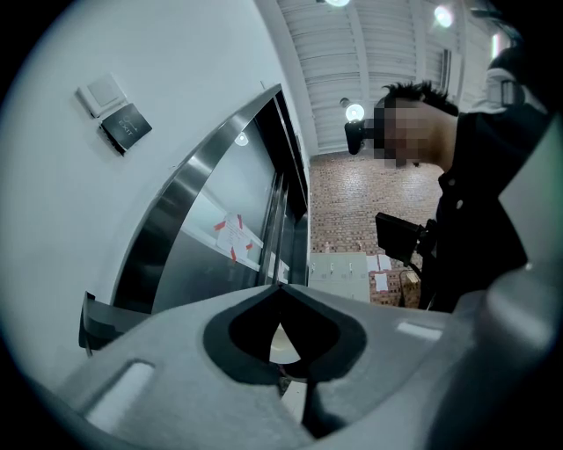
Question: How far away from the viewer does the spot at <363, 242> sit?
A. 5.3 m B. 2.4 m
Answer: B

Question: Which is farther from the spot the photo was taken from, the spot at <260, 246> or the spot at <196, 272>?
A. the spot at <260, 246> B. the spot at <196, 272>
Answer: A

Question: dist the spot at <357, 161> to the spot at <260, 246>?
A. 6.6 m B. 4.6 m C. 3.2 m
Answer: B

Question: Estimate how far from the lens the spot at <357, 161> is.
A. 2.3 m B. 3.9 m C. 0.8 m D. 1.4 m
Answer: B

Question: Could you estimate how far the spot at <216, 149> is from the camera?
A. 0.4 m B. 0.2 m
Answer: A

